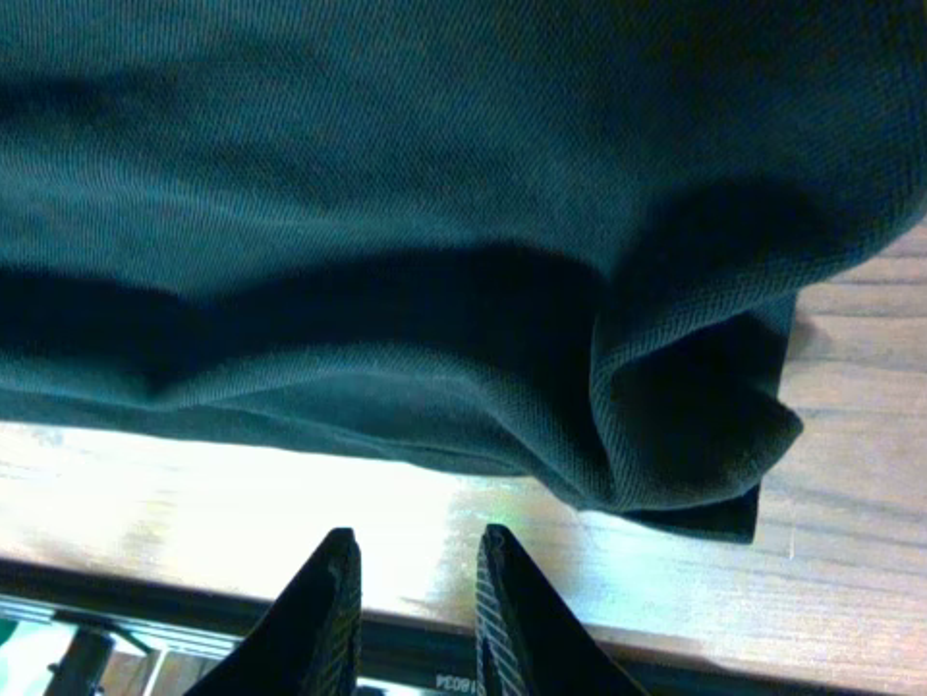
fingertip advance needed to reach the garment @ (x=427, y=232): 51 mm
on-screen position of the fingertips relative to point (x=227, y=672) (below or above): above
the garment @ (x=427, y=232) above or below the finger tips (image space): above
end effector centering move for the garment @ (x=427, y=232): right by 2 mm, then up by 39 mm
